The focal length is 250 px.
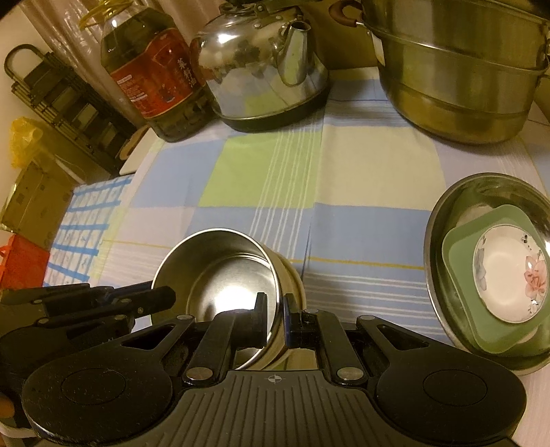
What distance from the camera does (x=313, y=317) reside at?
0.321 ft

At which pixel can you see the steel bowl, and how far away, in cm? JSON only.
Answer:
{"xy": [220, 275], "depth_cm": 19.9}

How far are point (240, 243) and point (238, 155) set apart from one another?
0.257 m

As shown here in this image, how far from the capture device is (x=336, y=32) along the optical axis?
362mm

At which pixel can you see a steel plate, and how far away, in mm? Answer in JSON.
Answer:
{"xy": [481, 193], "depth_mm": 208}

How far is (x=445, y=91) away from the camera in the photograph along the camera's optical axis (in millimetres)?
217

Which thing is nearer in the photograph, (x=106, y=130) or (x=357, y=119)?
(x=357, y=119)

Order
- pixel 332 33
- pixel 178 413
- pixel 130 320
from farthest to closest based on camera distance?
1. pixel 332 33
2. pixel 130 320
3. pixel 178 413

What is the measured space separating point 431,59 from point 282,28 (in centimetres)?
20.3

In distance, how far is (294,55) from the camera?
263 millimetres

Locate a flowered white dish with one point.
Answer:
[509,279]

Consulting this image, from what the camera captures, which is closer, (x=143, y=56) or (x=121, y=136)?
(x=143, y=56)

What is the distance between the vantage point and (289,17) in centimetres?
26.7

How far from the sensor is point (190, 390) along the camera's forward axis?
0.050 meters

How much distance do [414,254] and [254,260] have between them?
0.167 metres

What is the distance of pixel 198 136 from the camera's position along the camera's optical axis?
0.471 m

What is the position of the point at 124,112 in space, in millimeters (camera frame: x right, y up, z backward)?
(-1244, 1030, -1703)

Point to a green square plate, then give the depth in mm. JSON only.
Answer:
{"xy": [461, 248], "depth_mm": 215}

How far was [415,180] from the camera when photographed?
0.907 feet

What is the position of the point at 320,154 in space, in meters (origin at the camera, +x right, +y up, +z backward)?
(0.066, 0.116, -0.346)

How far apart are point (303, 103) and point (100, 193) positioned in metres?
1.173
